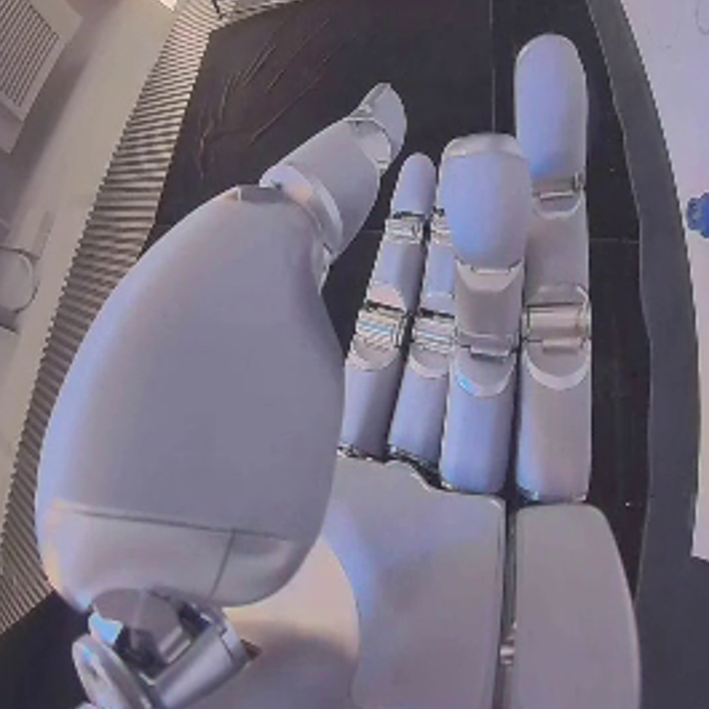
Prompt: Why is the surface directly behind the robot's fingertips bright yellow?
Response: The surface behind the fingertips isn't yellow; it is black.

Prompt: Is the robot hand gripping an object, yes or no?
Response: No

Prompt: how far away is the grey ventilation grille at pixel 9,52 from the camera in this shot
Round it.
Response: The depth is 103 cm.

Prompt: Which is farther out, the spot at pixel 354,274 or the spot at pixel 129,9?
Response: The spot at pixel 129,9 is more distant.

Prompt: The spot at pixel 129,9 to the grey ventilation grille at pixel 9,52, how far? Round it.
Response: Somewhere around 84 cm.

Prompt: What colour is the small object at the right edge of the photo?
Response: The small object at the right edge is blue.

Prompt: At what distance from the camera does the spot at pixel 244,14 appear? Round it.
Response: It's about 114 cm away.

